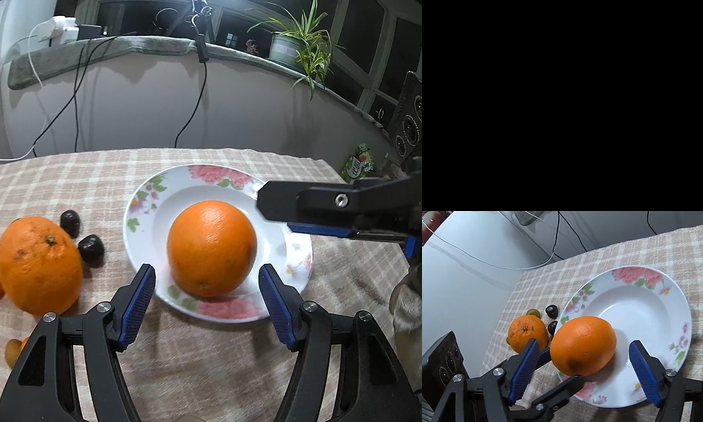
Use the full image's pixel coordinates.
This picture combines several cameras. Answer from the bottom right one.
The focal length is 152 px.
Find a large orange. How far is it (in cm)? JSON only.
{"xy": [583, 345], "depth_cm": 14.0}
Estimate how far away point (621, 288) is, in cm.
20.8
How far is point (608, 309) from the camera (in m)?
0.217
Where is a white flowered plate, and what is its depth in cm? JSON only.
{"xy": [668, 299], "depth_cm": 15.1}
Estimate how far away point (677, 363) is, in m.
0.106
